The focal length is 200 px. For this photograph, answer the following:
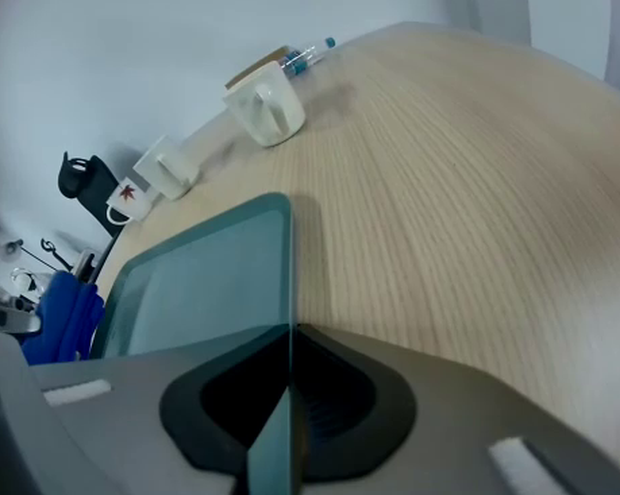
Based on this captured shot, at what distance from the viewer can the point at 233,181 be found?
0.25m

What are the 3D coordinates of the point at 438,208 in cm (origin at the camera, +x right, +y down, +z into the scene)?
(7.7, -2.2, 11.0)

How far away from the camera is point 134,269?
0.25 metres

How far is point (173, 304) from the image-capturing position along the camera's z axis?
0.17m

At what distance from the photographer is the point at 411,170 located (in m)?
0.13

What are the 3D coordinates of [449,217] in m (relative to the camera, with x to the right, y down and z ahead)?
(0.080, -0.016, 0.104)

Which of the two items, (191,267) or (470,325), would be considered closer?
(470,325)

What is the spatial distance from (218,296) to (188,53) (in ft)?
2.75

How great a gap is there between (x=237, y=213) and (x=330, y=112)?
7.07 inches

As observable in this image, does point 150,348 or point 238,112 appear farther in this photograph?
point 238,112

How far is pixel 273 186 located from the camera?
7.89 inches

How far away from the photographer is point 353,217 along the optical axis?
13.6cm

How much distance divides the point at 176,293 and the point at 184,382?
0.496ft

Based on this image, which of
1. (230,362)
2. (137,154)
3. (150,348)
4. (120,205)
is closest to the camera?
(230,362)

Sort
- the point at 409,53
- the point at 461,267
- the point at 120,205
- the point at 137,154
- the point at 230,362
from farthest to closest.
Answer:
the point at 137,154, the point at 120,205, the point at 409,53, the point at 461,267, the point at 230,362

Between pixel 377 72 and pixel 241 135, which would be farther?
pixel 241 135

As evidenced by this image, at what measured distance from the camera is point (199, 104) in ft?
2.01

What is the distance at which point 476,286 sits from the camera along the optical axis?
8.2 cm

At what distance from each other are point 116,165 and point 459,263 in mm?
1373

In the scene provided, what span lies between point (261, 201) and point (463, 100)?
0.709 feet

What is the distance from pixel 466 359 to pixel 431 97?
0.740 ft

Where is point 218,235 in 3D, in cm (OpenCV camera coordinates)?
(-9.3, -1.1, 19.5)

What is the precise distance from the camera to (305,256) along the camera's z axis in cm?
13.8
